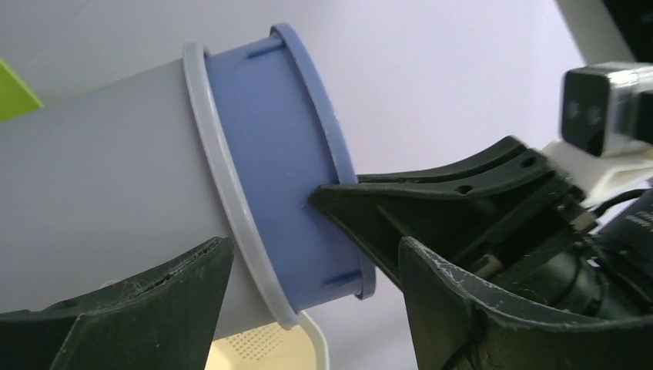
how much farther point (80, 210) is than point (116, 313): 111 mm
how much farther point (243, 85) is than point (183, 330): 98 mm
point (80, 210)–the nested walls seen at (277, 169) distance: 109 mm
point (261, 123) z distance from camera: 189 mm
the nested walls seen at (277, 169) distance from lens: 189 mm
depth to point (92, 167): 182 mm
